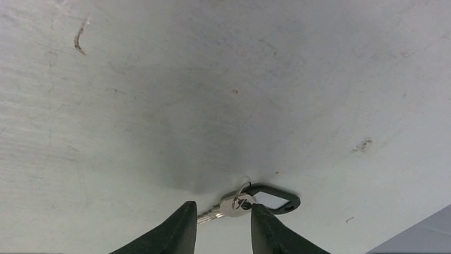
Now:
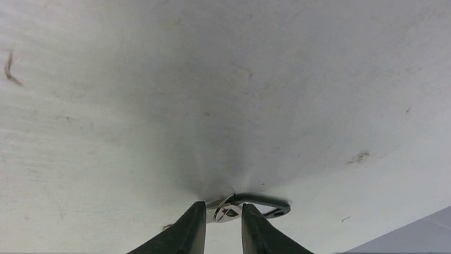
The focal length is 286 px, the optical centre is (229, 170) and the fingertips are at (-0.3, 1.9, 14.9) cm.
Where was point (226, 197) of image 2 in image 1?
[242, 186]
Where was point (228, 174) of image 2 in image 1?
[247, 159]
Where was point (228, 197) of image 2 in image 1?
[244, 187]
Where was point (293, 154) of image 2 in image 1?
[305, 139]
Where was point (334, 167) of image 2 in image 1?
[341, 155]
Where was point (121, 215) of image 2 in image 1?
[142, 206]
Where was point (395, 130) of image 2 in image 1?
[394, 116]
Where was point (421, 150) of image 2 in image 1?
[417, 140]
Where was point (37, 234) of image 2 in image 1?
[59, 228]
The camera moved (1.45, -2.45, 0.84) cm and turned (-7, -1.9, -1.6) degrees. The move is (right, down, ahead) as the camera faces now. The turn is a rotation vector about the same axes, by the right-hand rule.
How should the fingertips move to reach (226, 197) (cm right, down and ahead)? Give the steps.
Same point in image 1: (242, 186)
Lens distortion: small
With the camera's turn undone = (242, 186) rotated by (7, 1.9, 1.6) degrees = (252, 152)
Shift in y = 152 - 197 = -45 px
Pixels from centre = 152 - 170 = -18 px
Depth = (focal length × move down - pixels from centre × move ahead) / shift = (286 × (-2.45) - (-18) × 0.84) / (-45) = (-700.7 - (-15.12)) / (-45) = -685.58 / (-45) = 15.2 cm
Right of the camera = (x - centre x) × depth / focal length = (226 - 229) × 15.2 / 286 = -0.2 cm
Down from the camera = (y - centre y) × depth / focal length = (197 - 170) × 15.2 / 286 = 1.4 cm
Offset = (right, down, depth) - fingertips = (-0.2, 1.4, 15.2) - (-0.3, 1.9, 14.9) = (0.1, -0.5, 0.3) cm
Would closing now pinch that exact spot? maybe
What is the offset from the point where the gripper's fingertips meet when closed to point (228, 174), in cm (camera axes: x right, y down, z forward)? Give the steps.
Same point in image 1: (247, 159)
Lens distortion: small
With the camera's turn undone = (247, 159) rotated by (7, 1.9, 1.6) degrees = (258, 124)
Shift in y = 124 - 174 = -50 px
Pixels from centre = 124 - 170 = -46 px
Depth = (focal length × move down - pixels from centre × move ahead) / shift = (286 × (-2.45) - (-46) × 0.84) / (-50) = (-700.7 - (-38.64)) / (-50) = -662.06 / (-50) = 13.2 cm
Right of the camera = (x - centre x) × depth / focal length = (228 - 229) × 13.2 / 286 = 0.0 cm
Down from the camera = (y - centre y) × depth / focal length = (174 - 170) × 13.2 / 286 = 0.2 cm
Offset = (right, down, depth) - fingertips = (0.0, 0.2, 13.2) - (-0.3, 1.9, 14.9) = (0.3, -1.7, -1.7) cm
Would closing now pinch that exact spot? no
